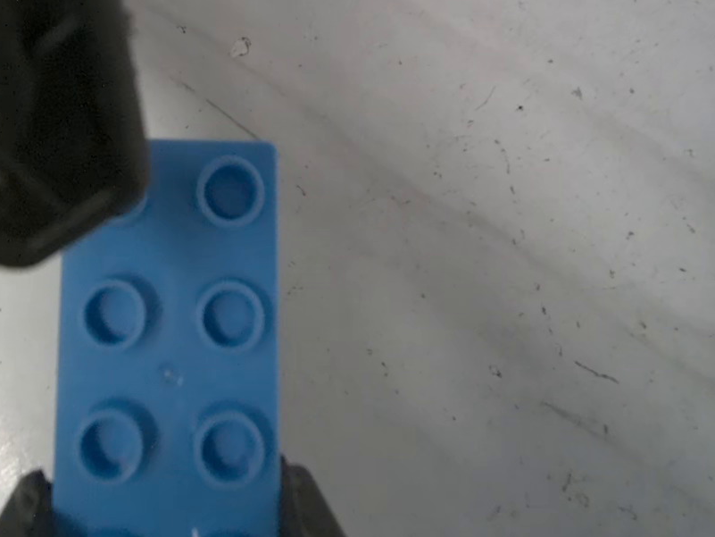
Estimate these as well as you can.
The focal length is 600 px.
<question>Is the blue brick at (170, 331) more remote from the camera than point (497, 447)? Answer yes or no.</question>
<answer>no</answer>
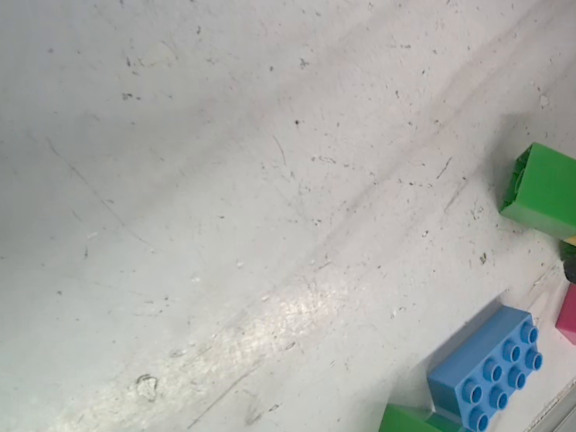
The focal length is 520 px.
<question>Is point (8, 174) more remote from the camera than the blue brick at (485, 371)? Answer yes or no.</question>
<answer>no</answer>
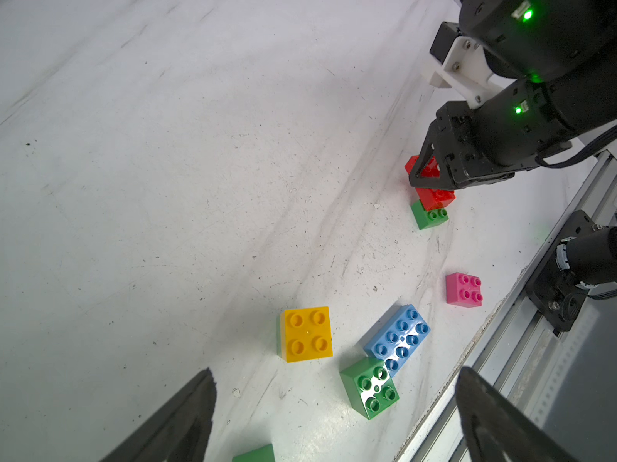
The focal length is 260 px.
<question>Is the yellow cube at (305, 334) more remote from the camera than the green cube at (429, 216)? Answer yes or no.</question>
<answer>no</answer>
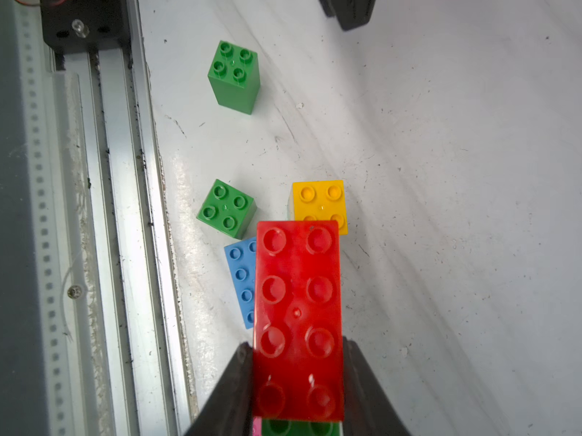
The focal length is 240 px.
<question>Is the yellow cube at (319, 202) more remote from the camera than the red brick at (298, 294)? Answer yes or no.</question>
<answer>yes</answer>
